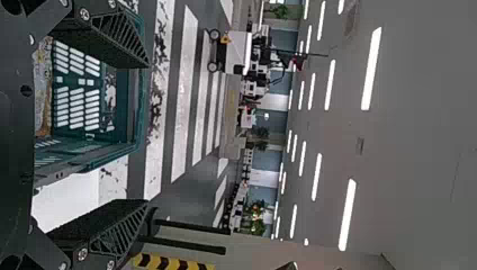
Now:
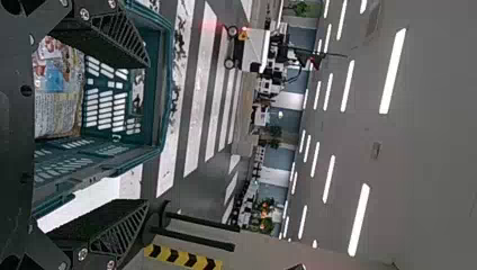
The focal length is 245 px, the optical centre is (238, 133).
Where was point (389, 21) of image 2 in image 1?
[366, 21]
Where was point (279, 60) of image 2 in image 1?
[262, 62]
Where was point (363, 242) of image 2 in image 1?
[353, 237]
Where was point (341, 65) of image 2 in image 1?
[323, 65]
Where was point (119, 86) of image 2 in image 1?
[90, 83]
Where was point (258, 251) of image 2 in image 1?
[249, 252]
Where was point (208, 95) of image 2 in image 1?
[193, 98]
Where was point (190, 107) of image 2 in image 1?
[175, 111]
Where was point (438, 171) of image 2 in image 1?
[418, 162]
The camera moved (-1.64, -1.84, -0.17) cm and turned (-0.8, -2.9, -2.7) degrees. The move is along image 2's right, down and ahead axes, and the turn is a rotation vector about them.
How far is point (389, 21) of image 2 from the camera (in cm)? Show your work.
Match in image 1: (366, 21)
Lens distortion: small
Without the rotation = (366, 21) rotated by (0.8, 2.9, 2.7) degrees = (389, 20)
Parallax in y = 20 - 21 = -1 px, too small to triangulate
Estimated depth: about 411.3 cm
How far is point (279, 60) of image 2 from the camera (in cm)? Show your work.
Match in image 1: (262, 62)
Lens distortion: small
Without the rotation = (262, 62) rotated by (0.8, 2.9, 2.7) degrees = (278, 59)
Parallax in x = 278 - 279 = -1 px, too small to triangulate
Estimated depth: about 950.3 cm
